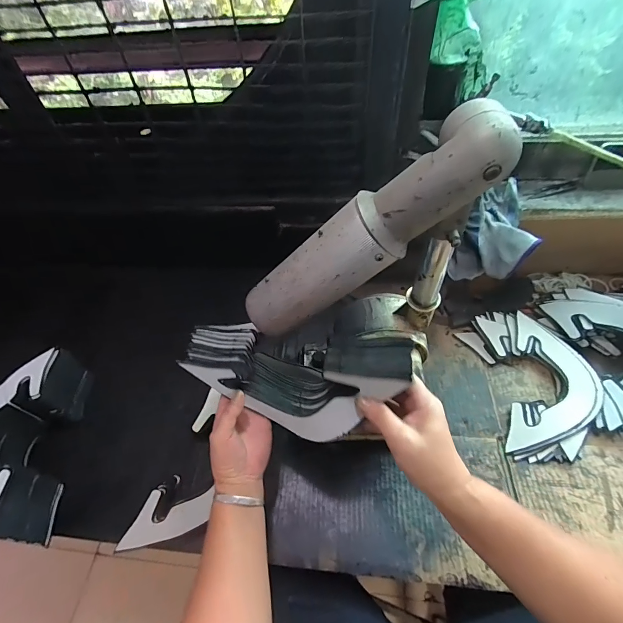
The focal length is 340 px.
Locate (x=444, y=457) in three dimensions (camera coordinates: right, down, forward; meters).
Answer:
(0.121, 0.135, 0.310)

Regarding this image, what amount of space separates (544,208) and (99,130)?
0.810 meters

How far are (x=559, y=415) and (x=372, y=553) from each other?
1.167 ft

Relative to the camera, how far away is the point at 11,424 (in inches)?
21.32

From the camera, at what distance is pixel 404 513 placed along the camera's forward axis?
0.491 meters

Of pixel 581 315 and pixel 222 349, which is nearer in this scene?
pixel 222 349

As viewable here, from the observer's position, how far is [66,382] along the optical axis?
1.868ft

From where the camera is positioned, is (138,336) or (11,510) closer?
(11,510)

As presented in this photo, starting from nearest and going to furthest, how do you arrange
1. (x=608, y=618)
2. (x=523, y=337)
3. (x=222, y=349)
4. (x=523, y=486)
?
(x=608, y=618)
(x=222, y=349)
(x=523, y=486)
(x=523, y=337)

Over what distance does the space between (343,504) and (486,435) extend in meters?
0.256

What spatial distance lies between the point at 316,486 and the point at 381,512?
10.4 cm

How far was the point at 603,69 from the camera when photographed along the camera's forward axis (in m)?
0.584

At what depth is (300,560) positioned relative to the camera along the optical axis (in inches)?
18.27

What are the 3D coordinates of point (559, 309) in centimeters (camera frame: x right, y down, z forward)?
(45.1, -0.2, 63.0)

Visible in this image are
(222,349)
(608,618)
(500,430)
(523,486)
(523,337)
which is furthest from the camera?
(523,337)

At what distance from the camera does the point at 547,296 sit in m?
0.660

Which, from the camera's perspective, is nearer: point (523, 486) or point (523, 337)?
point (523, 486)

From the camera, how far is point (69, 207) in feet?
2.051

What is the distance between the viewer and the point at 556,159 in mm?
663

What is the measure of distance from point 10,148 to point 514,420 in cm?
97.9

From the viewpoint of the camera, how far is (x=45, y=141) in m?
0.585

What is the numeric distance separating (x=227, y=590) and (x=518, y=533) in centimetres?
27.6

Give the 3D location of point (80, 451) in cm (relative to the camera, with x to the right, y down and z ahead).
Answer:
(-39.2, 23.9, 55.5)
